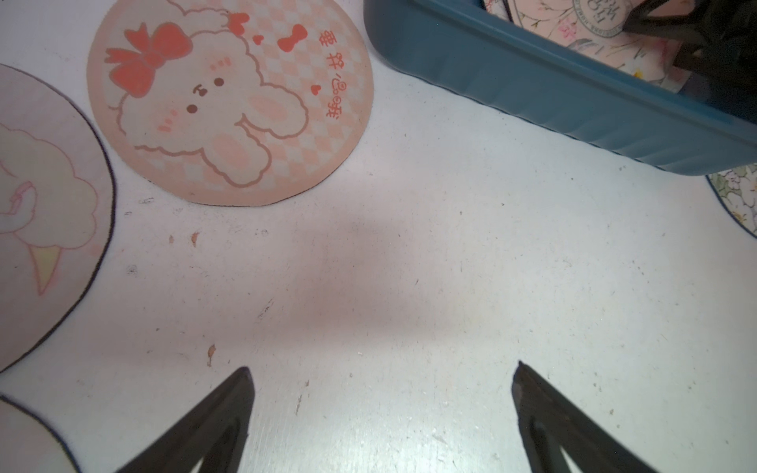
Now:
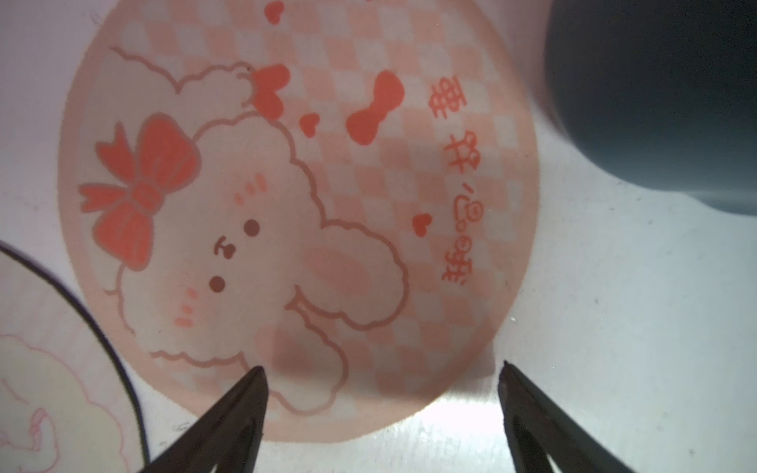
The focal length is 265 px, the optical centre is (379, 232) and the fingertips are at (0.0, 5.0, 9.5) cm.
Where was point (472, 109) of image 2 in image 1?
[339, 44]
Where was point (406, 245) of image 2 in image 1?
[307, 98]
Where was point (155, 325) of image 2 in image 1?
[142, 129]
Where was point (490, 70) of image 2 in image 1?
[347, 31]
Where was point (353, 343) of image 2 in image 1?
[275, 145]
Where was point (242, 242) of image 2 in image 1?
[212, 88]
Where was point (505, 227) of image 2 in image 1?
[357, 94]
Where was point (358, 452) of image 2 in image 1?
[275, 216]
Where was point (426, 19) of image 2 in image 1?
[318, 8]
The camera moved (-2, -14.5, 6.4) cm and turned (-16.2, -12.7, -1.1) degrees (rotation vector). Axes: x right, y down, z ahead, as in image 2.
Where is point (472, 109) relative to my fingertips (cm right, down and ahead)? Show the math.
In image 1: (339, 44)
Lens distortion: small, but non-square pixels can throw off triangulation
Depth ≈ 9.3 cm
Right of the camera ≈ 3.3 cm
Down from the camera ≈ -4.1 cm
Offset = (right, down, depth) - fingertips = (3.3, -4.1, 9.3) - (0.0, 5.0, 9.5) = (3.3, -9.1, -0.2) cm
Is that point where the fingertips would close? no
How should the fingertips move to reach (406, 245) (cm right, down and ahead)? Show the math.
In image 1: (307, 98)
Lens distortion: small
Without the rotation = (307, 98) rotated by (16.2, 12.7, 1.1) degrees = (363, -8)
Shift in y = -8 - 245 = -253 px
Pixels from centre = -8 - 232 = -240 px
Depth = (focal length × move down - pixels from centre × move ahead) / shift = (265 × (-14.5) - (-240) × 6.4) / (-253) = (-3842.5 - (-1536)) / (-253) = -2306.5 / (-253) = 9.1 cm
Right of the camera = (x - centre x) × depth / focal length = (406 - 379) × 9.1 / 265 = 0.9 cm
Down from the camera = (y - centre y) × depth / focal length = (245 - 232) × 9.1 / 265 = 0.4 cm
Offset = (right, down, depth) - fingertips = (0.9, 0.4, 9.1) - (0.0, 5.0, 9.5) = (0.9, -4.6, -0.4) cm
Is that point where the fingertips would close? no
